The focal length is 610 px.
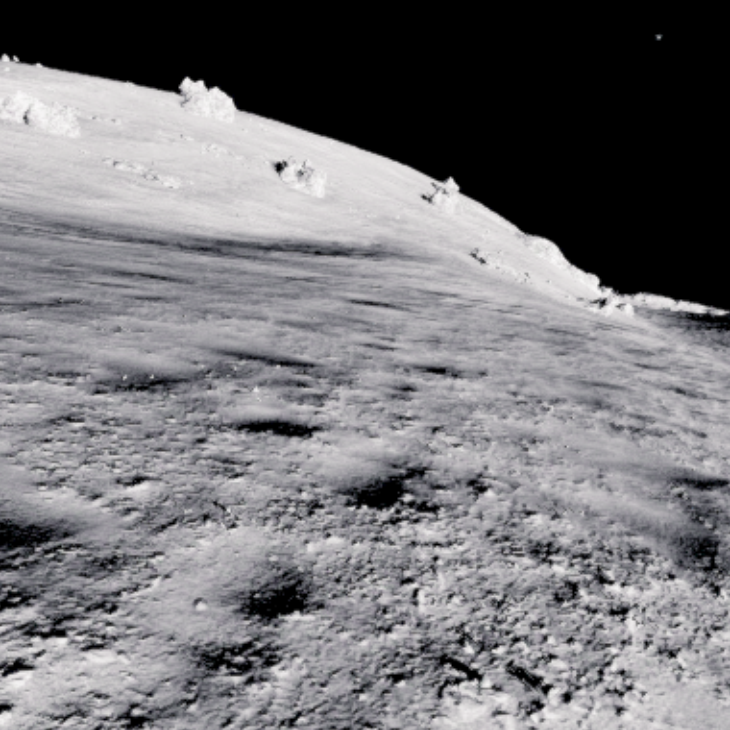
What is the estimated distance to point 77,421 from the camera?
12.6 feet

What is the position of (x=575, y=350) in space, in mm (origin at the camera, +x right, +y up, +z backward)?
(4386, 353, -13004)

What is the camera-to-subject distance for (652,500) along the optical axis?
5.06 meters

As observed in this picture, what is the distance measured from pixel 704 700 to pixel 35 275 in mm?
9023

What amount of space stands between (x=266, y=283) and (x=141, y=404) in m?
9.13

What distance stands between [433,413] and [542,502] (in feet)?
5.52

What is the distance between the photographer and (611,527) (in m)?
4.32

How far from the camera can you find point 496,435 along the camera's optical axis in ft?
18.9

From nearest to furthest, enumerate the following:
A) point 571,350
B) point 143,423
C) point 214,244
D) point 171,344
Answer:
point 143,423 → point 171,344 → point 571,350 → point 214,244

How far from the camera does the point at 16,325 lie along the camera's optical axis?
5687 mm

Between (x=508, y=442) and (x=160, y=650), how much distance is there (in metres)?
3.96

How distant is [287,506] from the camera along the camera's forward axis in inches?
136

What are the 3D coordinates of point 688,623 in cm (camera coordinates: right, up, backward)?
(165, -130, -333)

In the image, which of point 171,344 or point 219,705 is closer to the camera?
point 219,705

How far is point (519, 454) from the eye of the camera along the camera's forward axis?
17.7 feet

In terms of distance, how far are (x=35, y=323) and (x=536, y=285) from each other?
200 ft

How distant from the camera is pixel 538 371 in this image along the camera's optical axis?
9.67m

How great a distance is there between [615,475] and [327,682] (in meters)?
3.92

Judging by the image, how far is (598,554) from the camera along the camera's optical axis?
3.86 metres

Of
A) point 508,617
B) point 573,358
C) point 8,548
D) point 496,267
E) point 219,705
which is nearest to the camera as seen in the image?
point 219,705

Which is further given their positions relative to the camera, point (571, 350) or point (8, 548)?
point (571, 350)

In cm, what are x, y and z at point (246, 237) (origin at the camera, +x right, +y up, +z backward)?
(-763, 833, -3881)

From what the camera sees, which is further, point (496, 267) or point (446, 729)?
point (496, 267)
